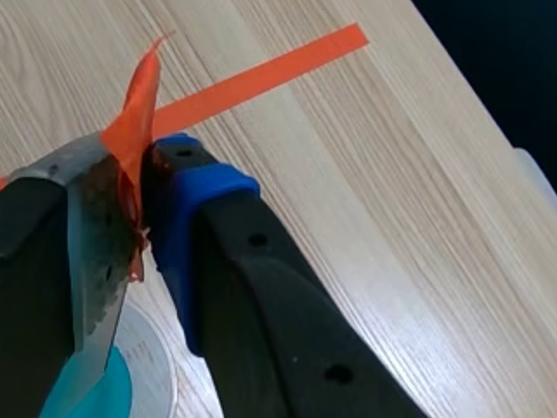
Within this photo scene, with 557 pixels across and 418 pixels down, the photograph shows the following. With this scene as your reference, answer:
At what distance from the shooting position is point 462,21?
0.58 m

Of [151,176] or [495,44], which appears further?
[495,44]

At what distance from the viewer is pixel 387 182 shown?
496mm

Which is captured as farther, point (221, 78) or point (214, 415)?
point (221, 78)

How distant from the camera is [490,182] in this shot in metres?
0.54

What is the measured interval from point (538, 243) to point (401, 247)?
12.1cm

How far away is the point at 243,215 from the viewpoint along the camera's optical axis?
0.320 ft

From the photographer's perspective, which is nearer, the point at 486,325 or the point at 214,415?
the point at 214,415

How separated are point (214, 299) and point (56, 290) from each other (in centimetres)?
2.4

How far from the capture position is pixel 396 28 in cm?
54.5

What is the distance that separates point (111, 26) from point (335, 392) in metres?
0.42

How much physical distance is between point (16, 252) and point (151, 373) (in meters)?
0.26

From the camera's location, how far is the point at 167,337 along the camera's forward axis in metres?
0.40

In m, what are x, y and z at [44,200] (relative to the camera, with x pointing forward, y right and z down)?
(0.095, -0.034, -0.001)

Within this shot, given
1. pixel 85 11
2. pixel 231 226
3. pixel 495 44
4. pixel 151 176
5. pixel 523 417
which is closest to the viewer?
pixel 231 226

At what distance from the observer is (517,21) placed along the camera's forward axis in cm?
55.8

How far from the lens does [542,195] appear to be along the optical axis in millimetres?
553

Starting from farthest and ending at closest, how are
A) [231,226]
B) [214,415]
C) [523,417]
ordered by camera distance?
[523,417]
[214,415]
[231,226]

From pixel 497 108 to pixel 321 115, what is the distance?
0.18 m

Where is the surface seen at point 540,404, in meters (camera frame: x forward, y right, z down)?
(0.494, 0.176, 0.132)

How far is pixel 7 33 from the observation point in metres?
0.41

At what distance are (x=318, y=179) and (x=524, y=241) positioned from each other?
0.17m

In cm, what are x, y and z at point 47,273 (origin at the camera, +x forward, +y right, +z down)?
(9.5, -3.3, 0.9)
